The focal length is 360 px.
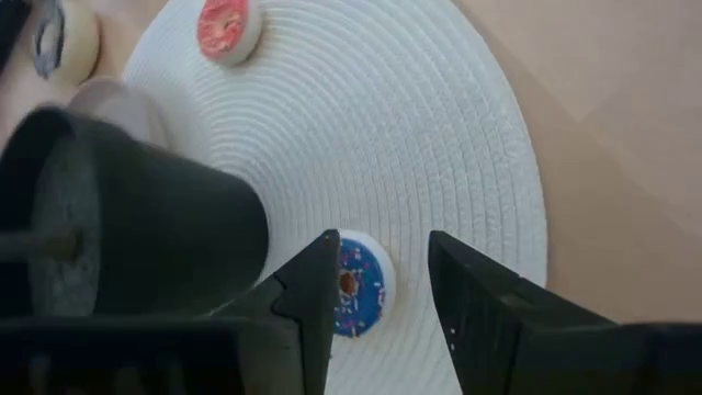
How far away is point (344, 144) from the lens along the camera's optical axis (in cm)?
19.0

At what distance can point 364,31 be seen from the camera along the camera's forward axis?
0.189 metres

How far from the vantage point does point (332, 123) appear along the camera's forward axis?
0.638ft

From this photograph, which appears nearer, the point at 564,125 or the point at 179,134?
the point at 564,125

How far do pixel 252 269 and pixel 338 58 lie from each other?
128mm

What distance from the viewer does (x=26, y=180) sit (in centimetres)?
17.7

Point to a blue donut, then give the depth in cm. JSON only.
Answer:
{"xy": [353, 288], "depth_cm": 15.9}

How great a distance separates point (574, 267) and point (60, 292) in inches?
8.75

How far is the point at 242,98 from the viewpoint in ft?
0.770

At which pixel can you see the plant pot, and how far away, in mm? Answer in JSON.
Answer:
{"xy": [131, 219], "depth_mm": 129}

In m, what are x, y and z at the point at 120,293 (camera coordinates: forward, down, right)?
(0.126, 0.035, -0.083)

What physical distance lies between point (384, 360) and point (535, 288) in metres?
0.118

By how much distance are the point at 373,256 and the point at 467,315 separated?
83 mm

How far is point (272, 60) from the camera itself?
22.2 centimetres

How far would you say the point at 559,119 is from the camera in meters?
0.142

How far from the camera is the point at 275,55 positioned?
22.1 cm

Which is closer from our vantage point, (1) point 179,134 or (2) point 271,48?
(2) point 271,48

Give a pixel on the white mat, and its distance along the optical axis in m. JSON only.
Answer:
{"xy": [440, 131], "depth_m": 0.164}

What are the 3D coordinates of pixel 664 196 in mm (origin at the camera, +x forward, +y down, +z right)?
(124, 0, 111)
